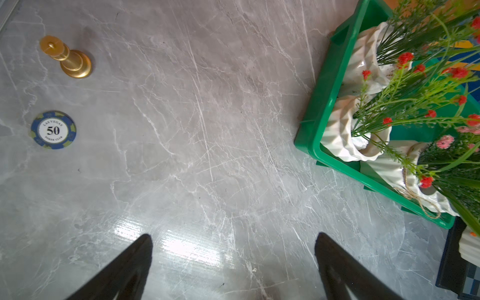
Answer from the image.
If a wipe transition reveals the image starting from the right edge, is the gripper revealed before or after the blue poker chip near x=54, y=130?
before

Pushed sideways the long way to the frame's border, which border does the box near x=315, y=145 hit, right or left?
left

